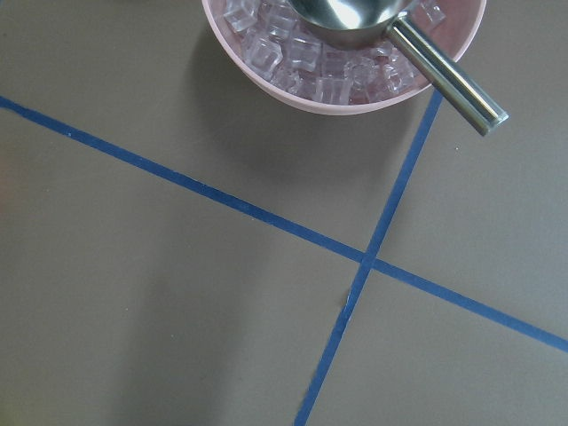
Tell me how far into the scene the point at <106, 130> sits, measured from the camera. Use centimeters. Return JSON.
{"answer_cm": 37}
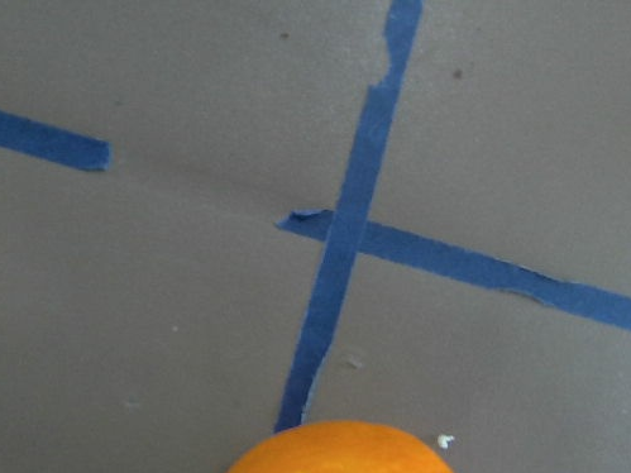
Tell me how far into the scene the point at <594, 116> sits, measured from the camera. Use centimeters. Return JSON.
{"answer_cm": 19}
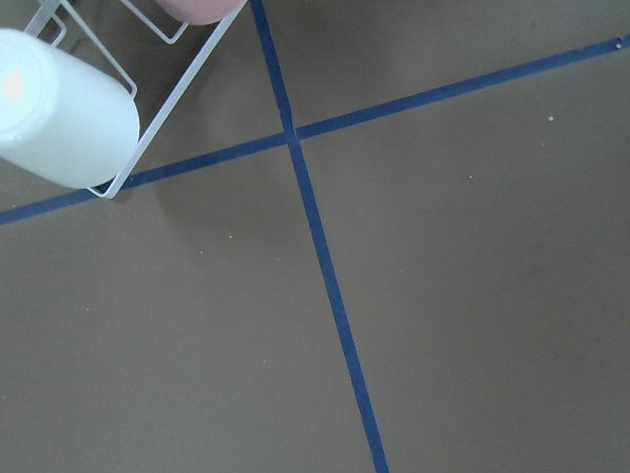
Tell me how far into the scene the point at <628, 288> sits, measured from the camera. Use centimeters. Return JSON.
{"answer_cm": 37}
